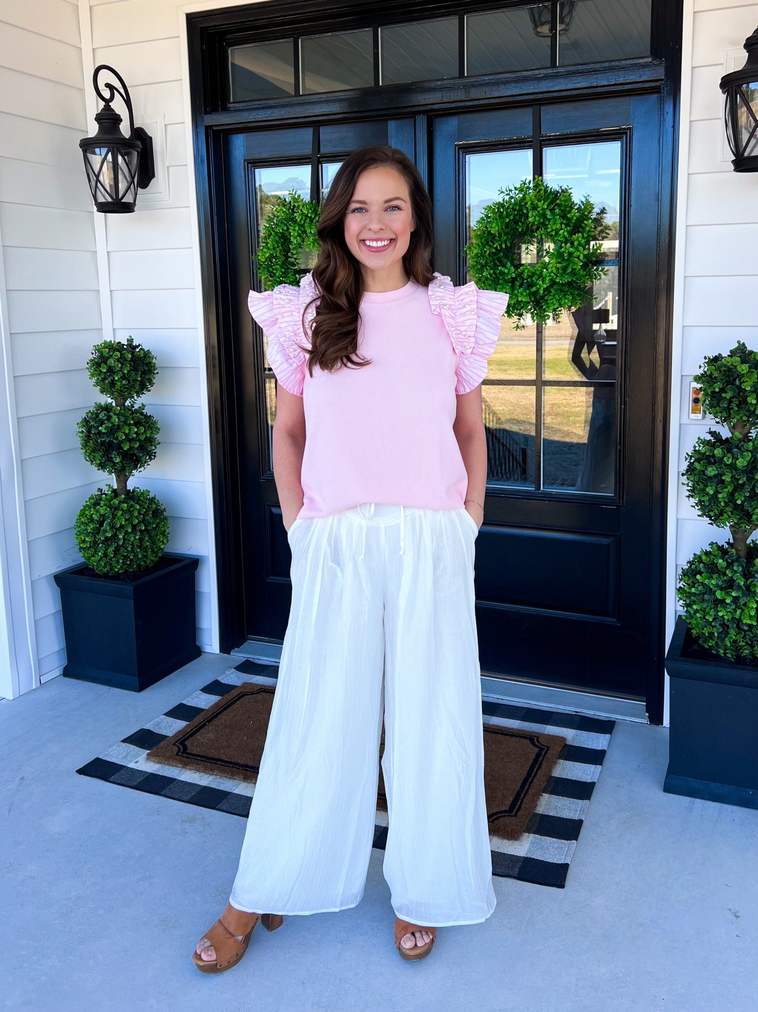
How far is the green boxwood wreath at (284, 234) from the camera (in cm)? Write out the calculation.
Edges: (292, 190), (270, 290)
Real size ≈ 36.6 cm
Size in pixels = √((292 − 270)² + (290 − 190)²) = 102 px
Focal length ≈ 930 px
Distance = focal length × real size / size in pixels = 930 × 36.6 / 102 = 333.7 cm
